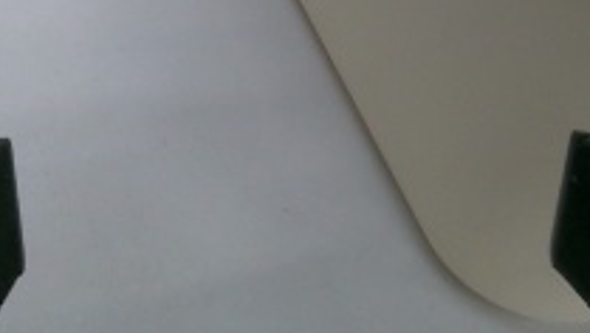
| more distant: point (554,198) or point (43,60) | Point (43,60). |
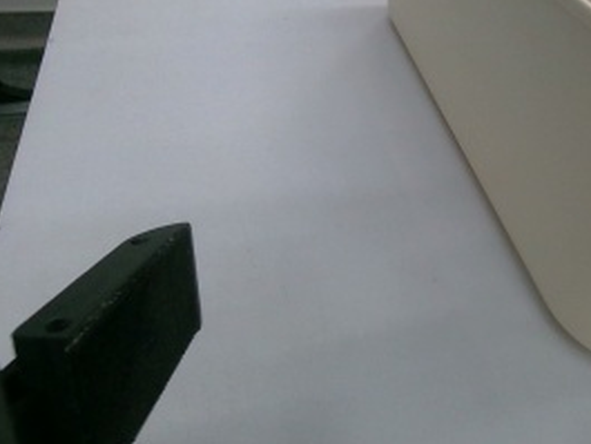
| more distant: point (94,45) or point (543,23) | Point (94,45). |
